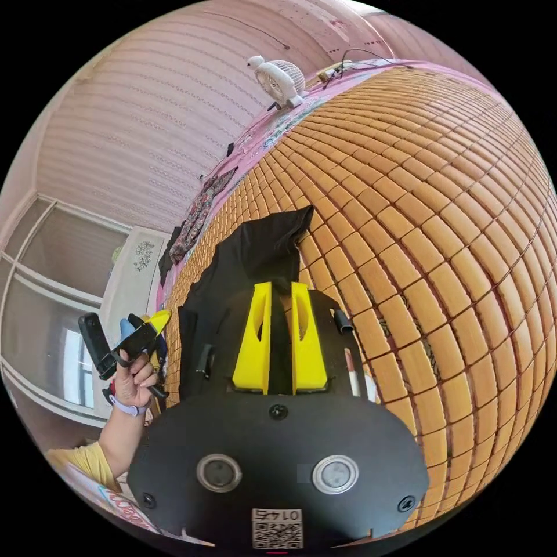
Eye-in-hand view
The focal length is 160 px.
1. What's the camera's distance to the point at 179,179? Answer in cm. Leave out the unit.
115.1
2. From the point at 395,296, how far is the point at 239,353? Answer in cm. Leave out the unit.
11.4
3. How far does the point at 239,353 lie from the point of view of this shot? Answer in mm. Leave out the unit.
68
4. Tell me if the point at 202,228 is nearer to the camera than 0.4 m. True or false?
false
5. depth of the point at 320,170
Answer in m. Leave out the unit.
0.201
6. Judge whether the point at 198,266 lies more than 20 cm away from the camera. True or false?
true
